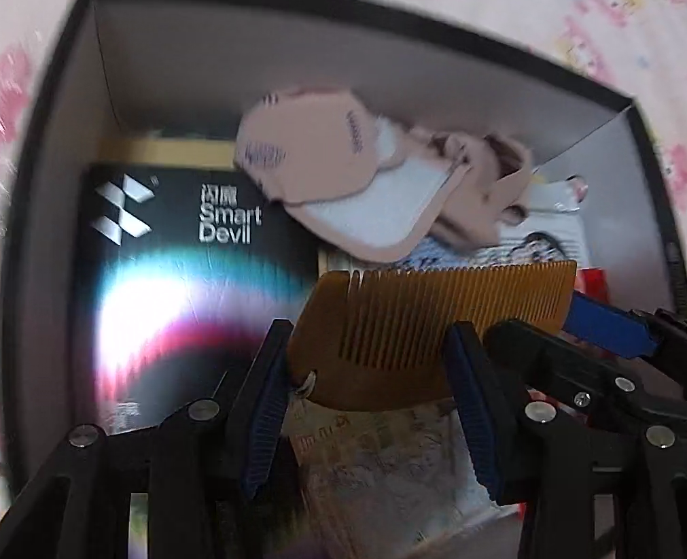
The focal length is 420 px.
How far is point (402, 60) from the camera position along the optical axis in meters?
0.170

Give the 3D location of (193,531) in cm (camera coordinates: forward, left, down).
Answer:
(5.3, 2.3, 3.9)

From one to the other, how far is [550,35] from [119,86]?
0.373m

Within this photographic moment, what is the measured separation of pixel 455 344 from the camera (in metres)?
0.111

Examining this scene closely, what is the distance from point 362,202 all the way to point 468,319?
7.1cm

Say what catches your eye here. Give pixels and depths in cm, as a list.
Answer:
- open black cardboard box (51, 109): 9.9 cm

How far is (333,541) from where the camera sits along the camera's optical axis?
5.84 inches

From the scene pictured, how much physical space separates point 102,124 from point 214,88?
2.27 inches

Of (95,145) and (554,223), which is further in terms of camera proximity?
(554,223)

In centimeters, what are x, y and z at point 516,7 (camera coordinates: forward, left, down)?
(30.9, -16.2, -25.3)

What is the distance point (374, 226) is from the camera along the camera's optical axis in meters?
0.171

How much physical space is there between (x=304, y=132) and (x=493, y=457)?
15.5cm

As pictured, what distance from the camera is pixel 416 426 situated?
0.168 metres

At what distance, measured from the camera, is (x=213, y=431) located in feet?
0.255

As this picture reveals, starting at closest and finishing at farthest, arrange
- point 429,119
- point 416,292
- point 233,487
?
point 233,487
point 416,292
point 429,119

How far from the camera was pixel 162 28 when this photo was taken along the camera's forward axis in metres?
0.134

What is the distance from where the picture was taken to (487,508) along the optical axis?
0.565 ft

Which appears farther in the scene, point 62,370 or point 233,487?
point 62,370
